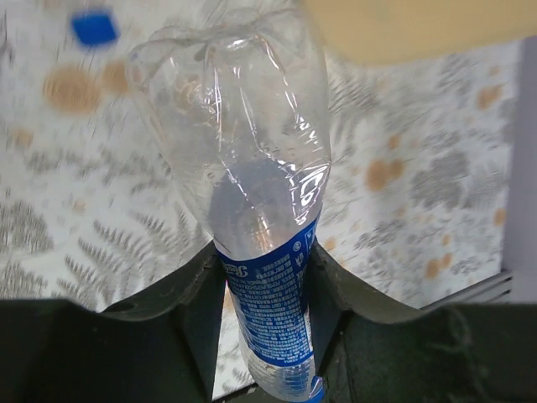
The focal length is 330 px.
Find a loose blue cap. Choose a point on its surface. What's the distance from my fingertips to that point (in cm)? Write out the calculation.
Where the fingertips would meet: pixel (265, 247), depth ≈ 14.9 cm
Loose blue cap: pixel (95, 28), depth ≈ 22.9 cm
Forward = object depth − fingertip depth = 22.9 − 14.9 = 8.0 cm
Right of the fingertips ≈ -12.1 cm
Down from the fingertips ≈ -14.4 cm
Straight-line distance = √(forward² + right² + down²) = √(8.0² + (-12.1)² + (-14.4)²) = 20.4 cm
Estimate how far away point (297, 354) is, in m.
0.139
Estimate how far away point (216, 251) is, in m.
0.124
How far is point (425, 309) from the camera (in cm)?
55.5
